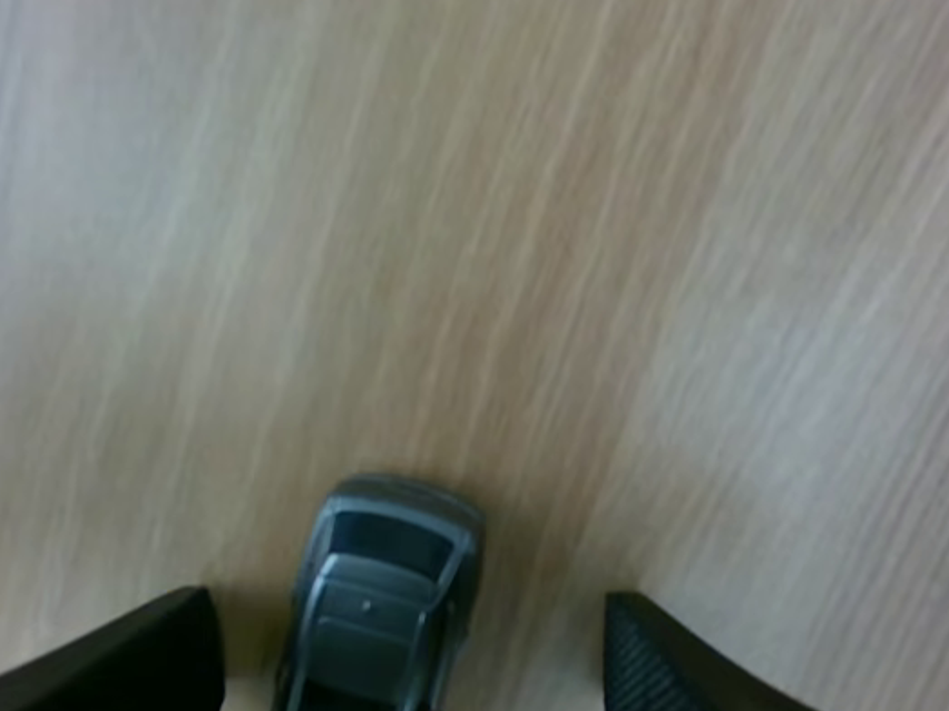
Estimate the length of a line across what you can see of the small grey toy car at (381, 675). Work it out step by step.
Physical size ≈ 2.4 cm
Edge pixels: (283, 650), (441, 690)
Size in the image = sqrt((441 - 283)^2 + (690 - 650)^2) = 163 px
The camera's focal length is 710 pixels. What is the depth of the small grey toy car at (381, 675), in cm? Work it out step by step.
Depth = focal length * physical size / size in the image = 710 * 2.4 / 163 = 10.5 cm
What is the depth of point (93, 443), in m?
0.11
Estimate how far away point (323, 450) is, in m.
0.11
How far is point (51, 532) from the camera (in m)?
0.12
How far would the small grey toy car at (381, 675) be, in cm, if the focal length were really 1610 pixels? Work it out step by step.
Depth = focal length * physical size / size in the image = 1610 * 2.4 / 163 = 23.7 cm
